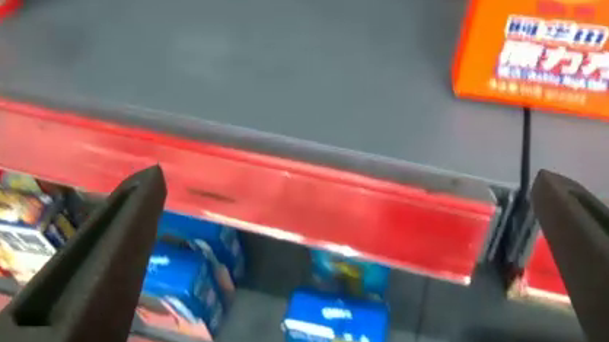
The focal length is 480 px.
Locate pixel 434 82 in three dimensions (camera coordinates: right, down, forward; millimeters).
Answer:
(67, -45, 244)

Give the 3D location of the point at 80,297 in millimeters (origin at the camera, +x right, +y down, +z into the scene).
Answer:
(-37, 21, 79)

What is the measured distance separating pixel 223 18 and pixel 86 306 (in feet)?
0.773

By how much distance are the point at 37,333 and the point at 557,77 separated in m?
0.221

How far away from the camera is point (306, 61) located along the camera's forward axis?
0.846ft

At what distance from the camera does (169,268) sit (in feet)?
1.750

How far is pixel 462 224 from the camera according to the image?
0.673 feet

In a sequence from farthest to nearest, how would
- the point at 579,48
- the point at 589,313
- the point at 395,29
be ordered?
the point at 395,29 > the point at 579,48 > the point at 589,313

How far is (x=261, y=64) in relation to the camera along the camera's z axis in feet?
0.845

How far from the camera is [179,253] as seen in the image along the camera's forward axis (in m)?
0.546

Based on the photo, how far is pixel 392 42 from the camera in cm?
26.5

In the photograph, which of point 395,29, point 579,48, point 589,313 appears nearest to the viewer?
point 589,313

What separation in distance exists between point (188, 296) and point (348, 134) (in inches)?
14.29

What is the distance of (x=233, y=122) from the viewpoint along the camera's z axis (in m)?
0.231

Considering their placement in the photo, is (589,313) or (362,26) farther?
(362,26)

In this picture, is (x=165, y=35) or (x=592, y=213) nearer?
(x=592, y=213)

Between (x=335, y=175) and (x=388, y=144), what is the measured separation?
1.14 inches

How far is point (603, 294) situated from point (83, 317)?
3.71 inches

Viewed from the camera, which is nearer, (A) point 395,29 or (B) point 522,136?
(B) point 522,136

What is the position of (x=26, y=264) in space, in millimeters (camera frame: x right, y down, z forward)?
(-349, 118, 602)

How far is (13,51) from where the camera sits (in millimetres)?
273

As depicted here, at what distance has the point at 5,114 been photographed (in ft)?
0.824

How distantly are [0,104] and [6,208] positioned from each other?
1.183 feet
